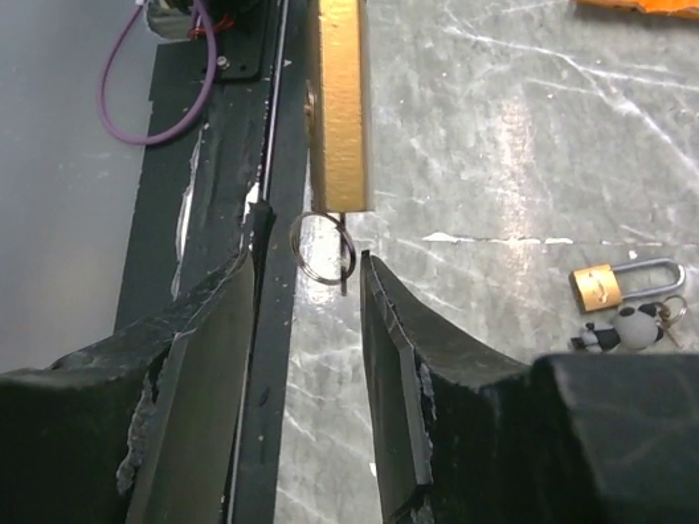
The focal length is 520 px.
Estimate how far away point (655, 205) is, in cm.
38.7
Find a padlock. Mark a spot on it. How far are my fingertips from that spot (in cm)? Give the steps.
Where the fingertips would meet: at (303, 268), depth ≈ 14.9 cm
Padlock: at (596, 286), depth ≈ 36.9 cm
Ahead = object depth - fingertip depth = 36.9 - 14.9 = 22.0 cm
Right of the fingertips ≈ 20.1 cm
Down from the fingertips ≈ 4.1 cm
Straight-line distance = √(ahead² + right² + down²) = √(22.0² + 20.1² + 4.1²) = 30.1 cm
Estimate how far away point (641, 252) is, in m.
0.380
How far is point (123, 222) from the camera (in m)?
0.476
